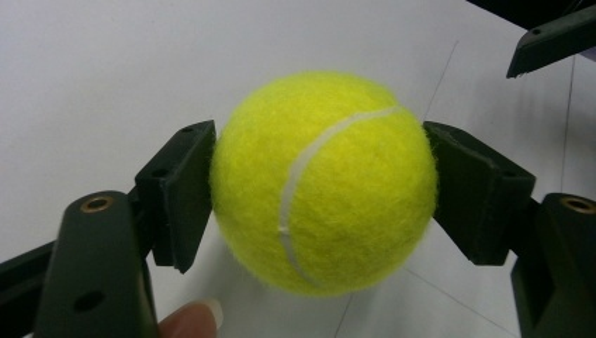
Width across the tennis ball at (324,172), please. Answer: Approx. 67 millimetres.
